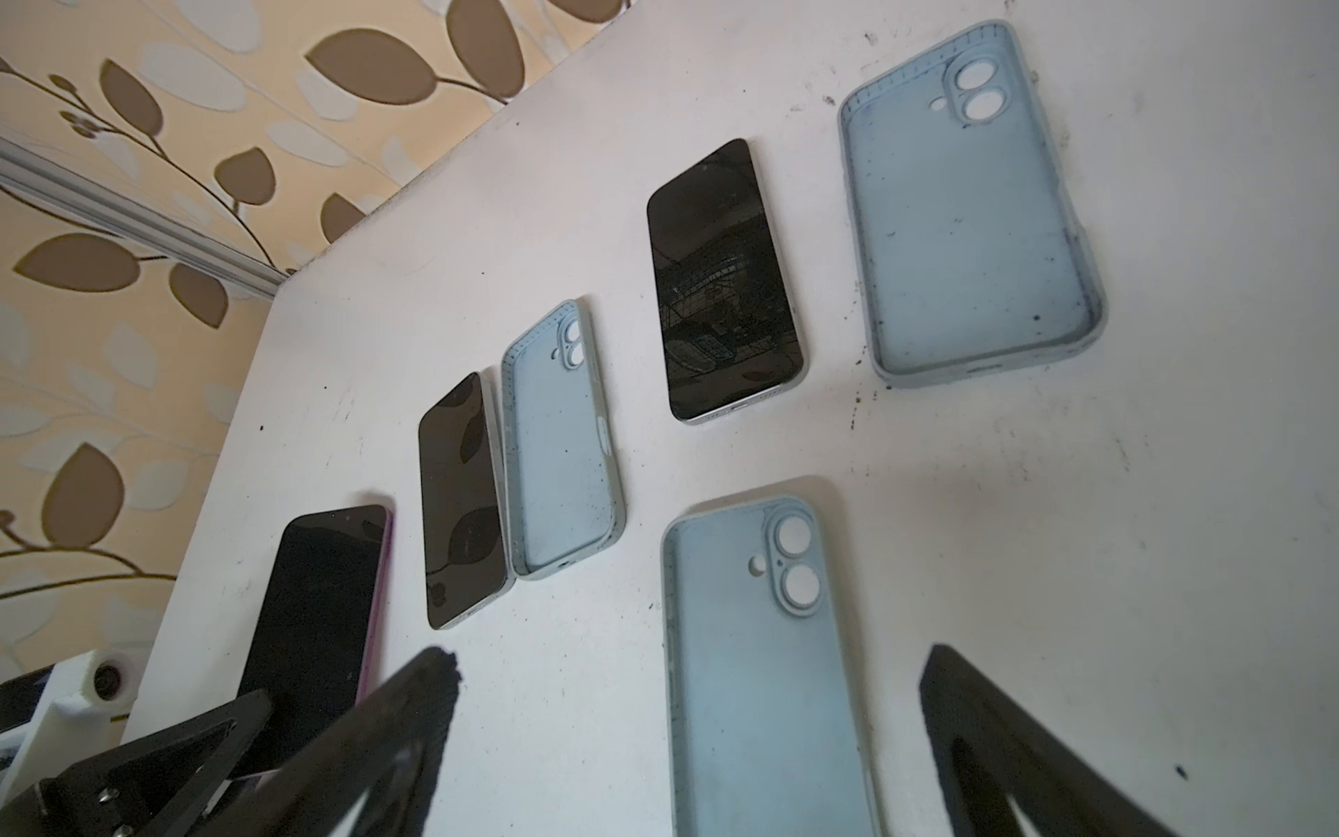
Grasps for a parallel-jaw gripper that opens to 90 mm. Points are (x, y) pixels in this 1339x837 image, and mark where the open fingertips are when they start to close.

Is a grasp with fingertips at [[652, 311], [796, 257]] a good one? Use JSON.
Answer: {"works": true}

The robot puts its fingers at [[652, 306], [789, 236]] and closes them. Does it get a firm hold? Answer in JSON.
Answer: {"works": true}

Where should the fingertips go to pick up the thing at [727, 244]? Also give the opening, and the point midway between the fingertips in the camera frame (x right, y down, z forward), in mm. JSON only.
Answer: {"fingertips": [[648, 312], [796, 236]], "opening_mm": 90, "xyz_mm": [16, -66, 252]}

